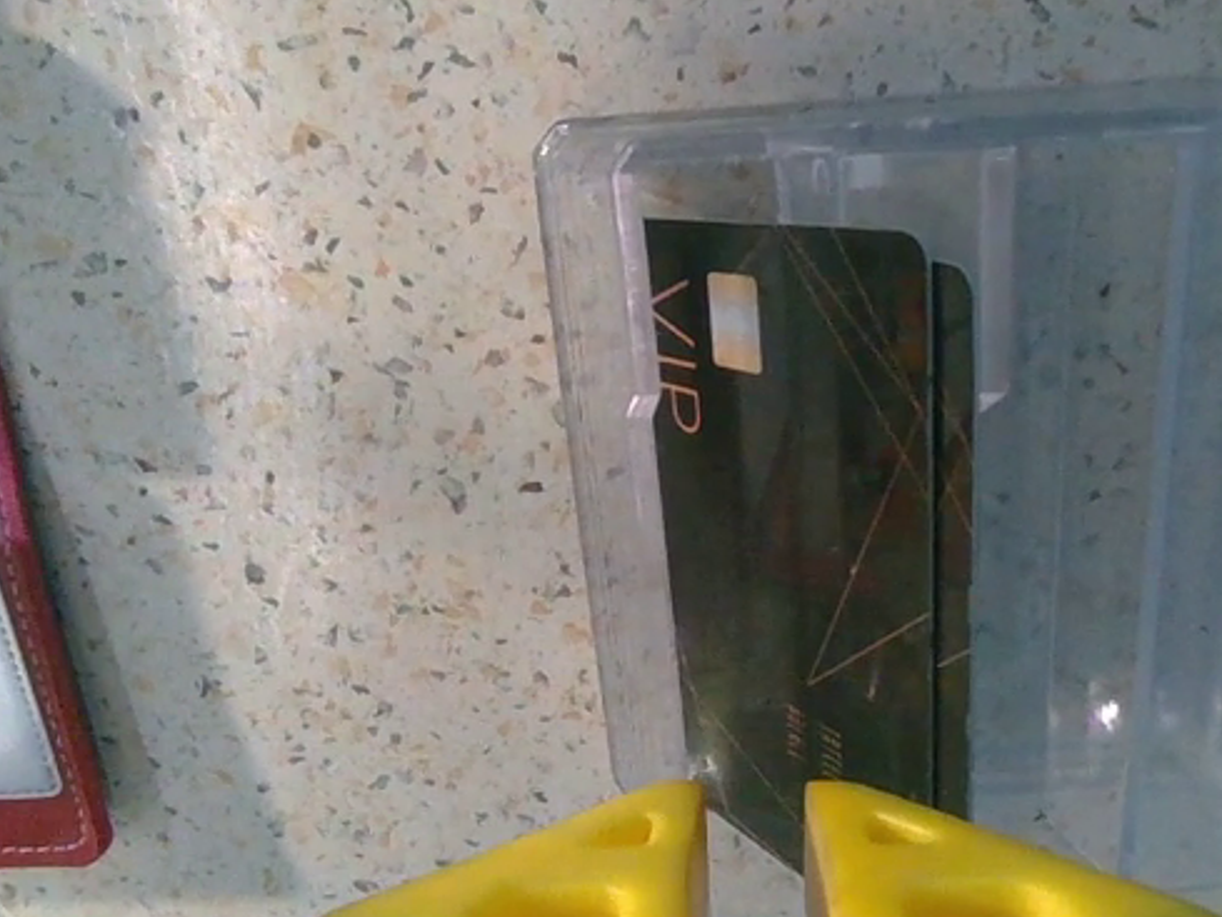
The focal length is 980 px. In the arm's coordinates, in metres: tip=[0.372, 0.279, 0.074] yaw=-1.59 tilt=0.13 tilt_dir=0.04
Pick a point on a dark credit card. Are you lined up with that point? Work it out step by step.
Dark credit card: at (790, 643)
Where the gripper would land: (755, 691)
Offset right in the image: about 0.004 m
Offset up in the image: about 0.007 m
Image right, in the arm's axes = (cos(yaw), sin(yaw)) = (cos(-1.59), sin(-1.59)) = (-0.019, -1.000)
Image up, in the arm's axes = (-sin(yaw), cos(yaw)) = (1.000, -0.019)
Move = offset right * image right + offset up * image up = 0.004 * (-0.019, -1.000) + 0.007 * (1.000, -0.019) = (0.007, -0.004) m
New position = tip + move = (0.372, 0.279) + (0.007, -0.004) = (0.379, 0.275) m
Distance to move = sqrt(0.007^2 + (-0.004)^2) = 0.008 m
Lined up (within 0.02 m)? 0.008 < 0.02, so yes
